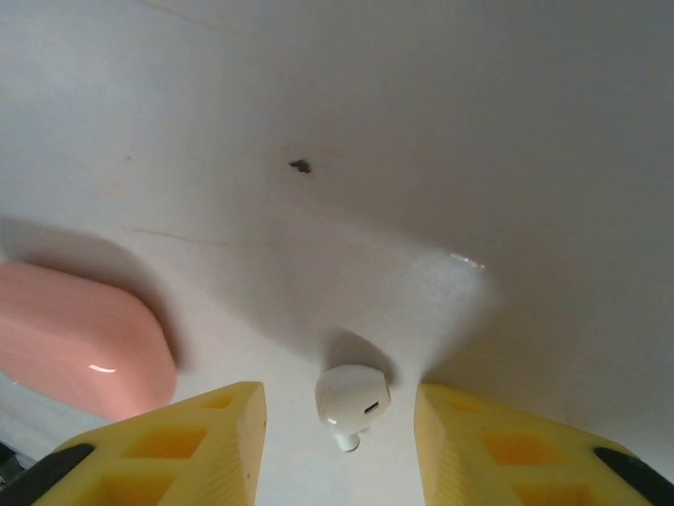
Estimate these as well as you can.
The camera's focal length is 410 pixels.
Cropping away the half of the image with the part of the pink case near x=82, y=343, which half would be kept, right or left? Right.
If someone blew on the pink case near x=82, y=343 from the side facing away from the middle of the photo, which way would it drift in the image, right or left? Right.
